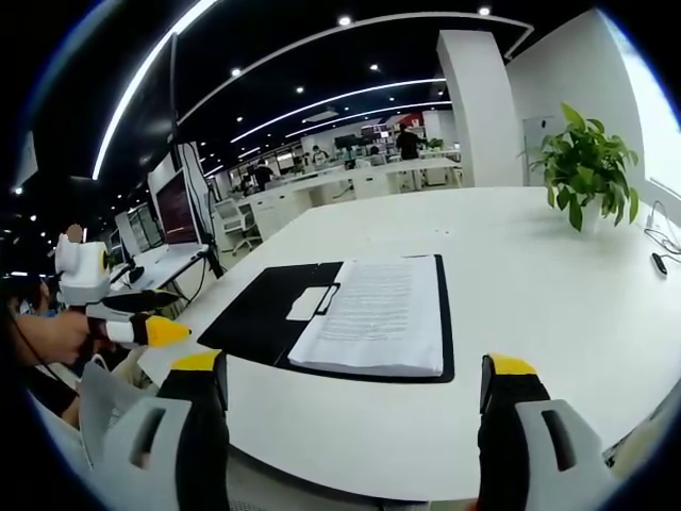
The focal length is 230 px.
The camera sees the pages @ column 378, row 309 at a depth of 35 centimetres.
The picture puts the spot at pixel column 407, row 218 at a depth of 76 centimetres.
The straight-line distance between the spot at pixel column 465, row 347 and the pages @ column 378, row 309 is 15 centimetres.
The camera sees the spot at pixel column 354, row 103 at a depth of 524 centimetres.
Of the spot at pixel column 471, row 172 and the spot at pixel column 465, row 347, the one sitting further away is the spot at pixel column 471, row 172.
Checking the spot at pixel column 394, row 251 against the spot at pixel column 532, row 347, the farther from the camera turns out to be the spot at pixel column 394, row 251.
